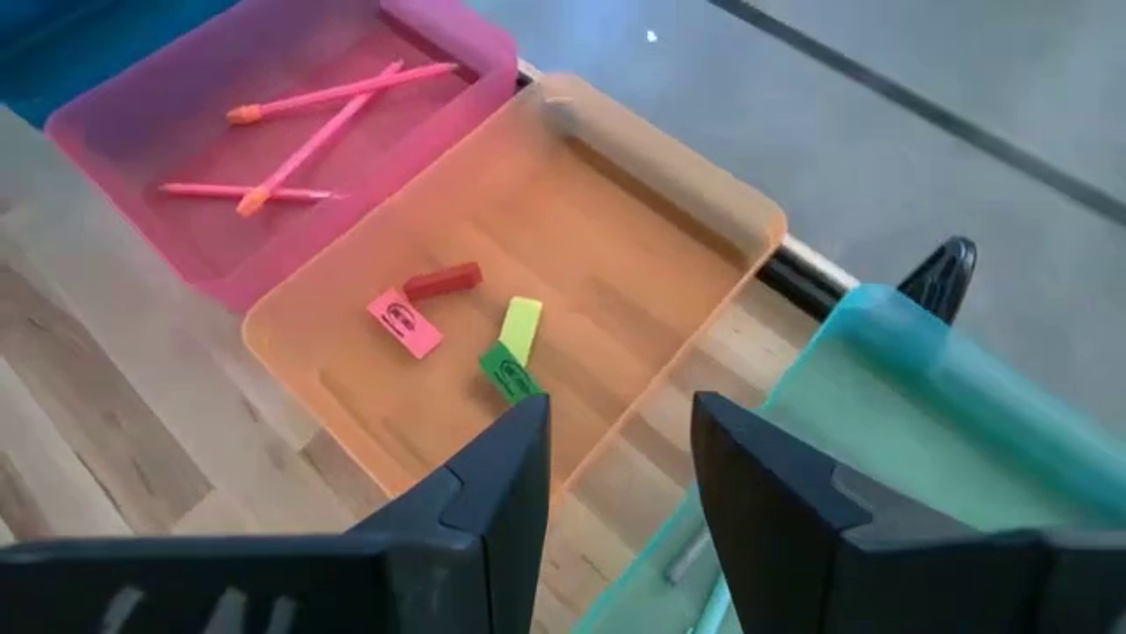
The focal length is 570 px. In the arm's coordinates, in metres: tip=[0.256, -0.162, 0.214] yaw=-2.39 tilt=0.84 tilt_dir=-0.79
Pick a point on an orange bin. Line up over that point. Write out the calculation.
Orange bin: pixel (581, 229)
Where the gripper would land: (606, 545)
Gap right in the image ≈ -0.013 m
Gap up in the image ≈ 0.204 m
Image right, in the arm's axes = (cos(yaw), sin(yaw)) = (cos(-2.39), sin(-2.39)) = (-0.731, -0.683)
Image up, in the arm's axes = (-sin(yaw), cos(yaw)) = (0.683, -0.731)
Move = gap right × image right + gap up × image up = -0.013 × (-0.731, -0.683) + 0.204 × (0.683, -0.731) = (0.149, -0.140) m
Goal = tip + move = (0.256, -0.162) + (0.149, -0.140) = (0.405, -0.302) m
Distance to move = √(0.149² + (-0.140)²) = 0.204 m
Lined up to begin with (within 0.02 m)? 0.204 ≥ 0.02, so no
